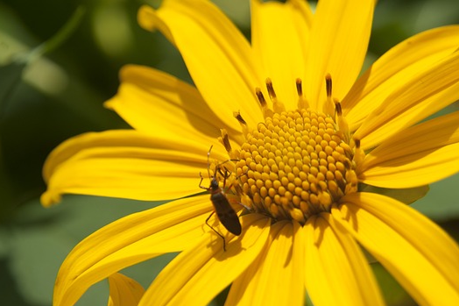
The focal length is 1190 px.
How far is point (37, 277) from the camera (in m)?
0.239
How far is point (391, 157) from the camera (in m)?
0.197
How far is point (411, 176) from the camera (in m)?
0.190
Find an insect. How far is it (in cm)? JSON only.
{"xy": [221, 202], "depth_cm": 19.6}
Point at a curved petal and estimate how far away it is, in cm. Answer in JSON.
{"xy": [126, 167], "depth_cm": 21.5}
